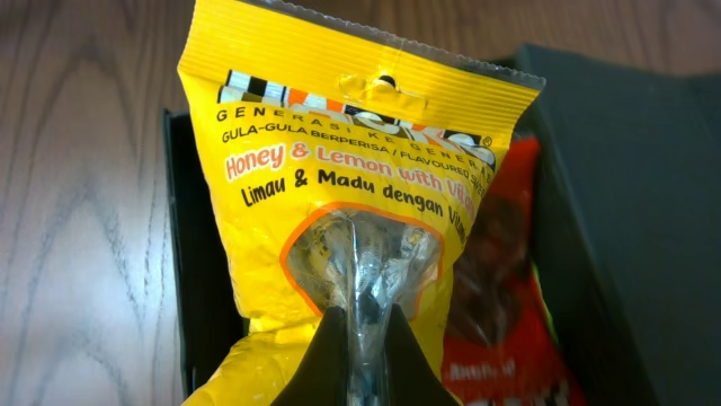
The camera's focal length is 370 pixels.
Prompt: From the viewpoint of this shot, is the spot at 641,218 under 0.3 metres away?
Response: Yes

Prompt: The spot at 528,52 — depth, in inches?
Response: 7.3 inches

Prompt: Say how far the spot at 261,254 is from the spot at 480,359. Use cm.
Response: 12.1 centimetres

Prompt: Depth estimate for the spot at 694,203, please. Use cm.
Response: 22.6 centimetres

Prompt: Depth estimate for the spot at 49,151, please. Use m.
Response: 0.257 metres

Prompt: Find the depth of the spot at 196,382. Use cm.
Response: 14.4 centimetres

